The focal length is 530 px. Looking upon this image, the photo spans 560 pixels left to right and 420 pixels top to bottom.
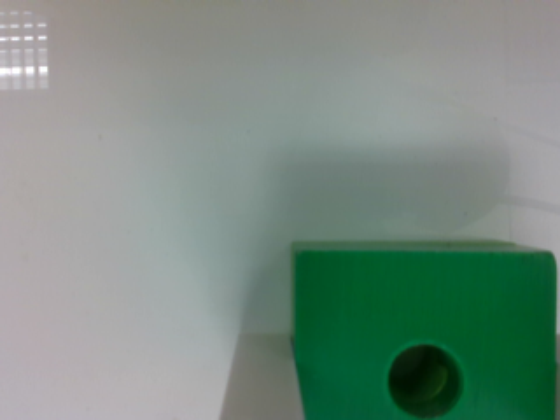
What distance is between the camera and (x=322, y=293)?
125 mm

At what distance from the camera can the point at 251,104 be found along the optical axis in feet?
0.49

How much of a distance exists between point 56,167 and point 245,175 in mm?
53

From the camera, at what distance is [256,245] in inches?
5.99

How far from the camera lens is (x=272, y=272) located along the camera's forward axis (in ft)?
0.50

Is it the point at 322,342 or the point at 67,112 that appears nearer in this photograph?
the point at 322,342

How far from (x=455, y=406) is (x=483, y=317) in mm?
22

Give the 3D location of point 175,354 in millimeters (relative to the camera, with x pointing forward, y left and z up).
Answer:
(153, 30, -41)

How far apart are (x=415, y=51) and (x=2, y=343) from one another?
14.2 cm

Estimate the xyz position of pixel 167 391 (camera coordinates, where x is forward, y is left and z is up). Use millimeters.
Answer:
(153, 32, -52)

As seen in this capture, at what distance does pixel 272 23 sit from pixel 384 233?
67 millimetres

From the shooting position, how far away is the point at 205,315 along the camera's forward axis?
153 mm

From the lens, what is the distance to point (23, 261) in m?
0.15

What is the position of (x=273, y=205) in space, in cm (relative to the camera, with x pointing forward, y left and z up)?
(15.2, 0.2, 0.1)

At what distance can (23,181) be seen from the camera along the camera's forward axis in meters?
0.15

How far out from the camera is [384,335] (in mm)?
125

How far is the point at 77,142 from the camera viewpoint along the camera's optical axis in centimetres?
15.1

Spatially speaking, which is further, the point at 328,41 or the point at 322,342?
the point at 328,41

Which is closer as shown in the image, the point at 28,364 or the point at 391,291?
the point at 391,291

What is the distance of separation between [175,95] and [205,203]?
3.1 centimetres
